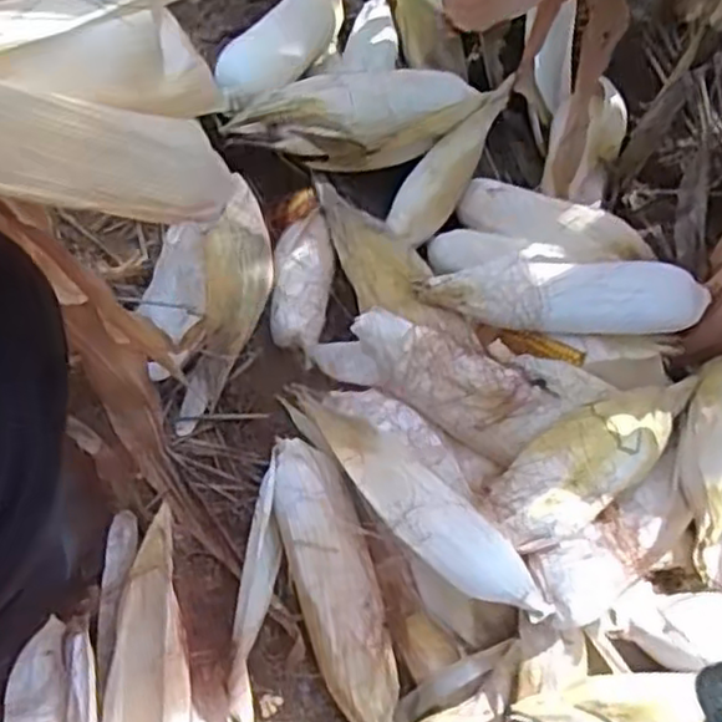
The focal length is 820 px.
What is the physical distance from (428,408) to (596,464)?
14.0cm

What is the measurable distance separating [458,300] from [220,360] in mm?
226

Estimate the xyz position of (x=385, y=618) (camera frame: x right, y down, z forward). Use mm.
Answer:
(20, 217, 693)

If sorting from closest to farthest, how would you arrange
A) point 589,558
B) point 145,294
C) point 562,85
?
point 589,558 → point 145,294 → point 562,85

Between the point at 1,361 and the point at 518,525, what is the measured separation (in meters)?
0.399

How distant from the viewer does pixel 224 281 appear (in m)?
0.755

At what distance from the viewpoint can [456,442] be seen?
2.348 ft

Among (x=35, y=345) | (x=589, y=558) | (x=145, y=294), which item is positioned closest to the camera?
(x=35, y=345)

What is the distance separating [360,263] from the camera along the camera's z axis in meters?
0.791

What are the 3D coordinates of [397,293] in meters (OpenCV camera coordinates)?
(0.034, -0.064, 0.773)

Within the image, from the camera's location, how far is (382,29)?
101.4 centimetres

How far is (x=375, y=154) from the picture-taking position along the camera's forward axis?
2.923ft

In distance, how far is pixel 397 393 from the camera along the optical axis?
700mm

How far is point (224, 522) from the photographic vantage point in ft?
2.405

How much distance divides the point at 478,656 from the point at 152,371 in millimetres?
380

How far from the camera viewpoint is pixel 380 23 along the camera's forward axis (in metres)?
1.020

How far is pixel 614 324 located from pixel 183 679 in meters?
0.485

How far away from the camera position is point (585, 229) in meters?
0.843

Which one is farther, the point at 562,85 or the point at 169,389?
the point at 562,85

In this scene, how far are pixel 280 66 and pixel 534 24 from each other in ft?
1.001

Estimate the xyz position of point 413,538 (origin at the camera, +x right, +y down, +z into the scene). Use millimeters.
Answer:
(39, 134, 623)

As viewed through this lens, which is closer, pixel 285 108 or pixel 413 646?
pixel 413 646

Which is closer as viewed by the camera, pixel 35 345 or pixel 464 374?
pixel 35 345
